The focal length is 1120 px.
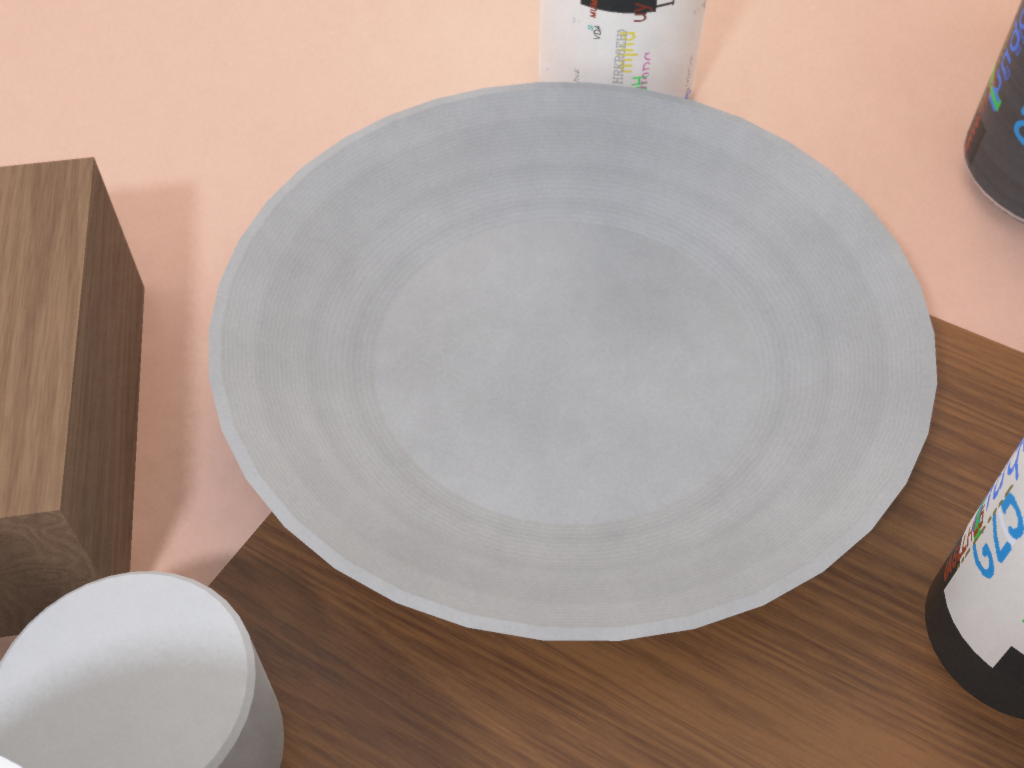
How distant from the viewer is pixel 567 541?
0.887ft

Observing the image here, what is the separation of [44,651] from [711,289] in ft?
0.65

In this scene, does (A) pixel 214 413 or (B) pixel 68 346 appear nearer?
(B) pixel 68 346

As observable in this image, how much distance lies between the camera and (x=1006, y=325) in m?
0.32

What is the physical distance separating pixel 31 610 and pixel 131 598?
0.145ft

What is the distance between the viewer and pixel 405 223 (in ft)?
1.09

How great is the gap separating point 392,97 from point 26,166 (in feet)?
0.44

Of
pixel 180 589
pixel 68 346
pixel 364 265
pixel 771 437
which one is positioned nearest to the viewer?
pixel 180 589

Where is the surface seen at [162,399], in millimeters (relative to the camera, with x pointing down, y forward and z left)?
(4, 307, 96)

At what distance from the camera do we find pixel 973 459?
0.961 feet

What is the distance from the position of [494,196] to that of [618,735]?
166 mm

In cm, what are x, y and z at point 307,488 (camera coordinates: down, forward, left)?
(2.5, 26.4, 4.8)

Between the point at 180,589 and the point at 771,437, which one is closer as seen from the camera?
the point at 180,589

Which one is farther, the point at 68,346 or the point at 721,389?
the point at 721,389

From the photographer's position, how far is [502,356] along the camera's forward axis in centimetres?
30.9

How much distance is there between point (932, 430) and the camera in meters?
0.30

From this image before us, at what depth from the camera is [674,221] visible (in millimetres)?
336

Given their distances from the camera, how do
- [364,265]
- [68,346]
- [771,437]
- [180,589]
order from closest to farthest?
[180,589], [68,346], [771,437], [364,265]

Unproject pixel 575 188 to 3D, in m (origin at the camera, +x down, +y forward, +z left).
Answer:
(-0.060, 0.343, -0.019)

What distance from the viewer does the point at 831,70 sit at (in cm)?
39.4

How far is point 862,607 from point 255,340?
166 mm

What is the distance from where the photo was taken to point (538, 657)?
0.852 ft

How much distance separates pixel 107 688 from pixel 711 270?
0.652 ft
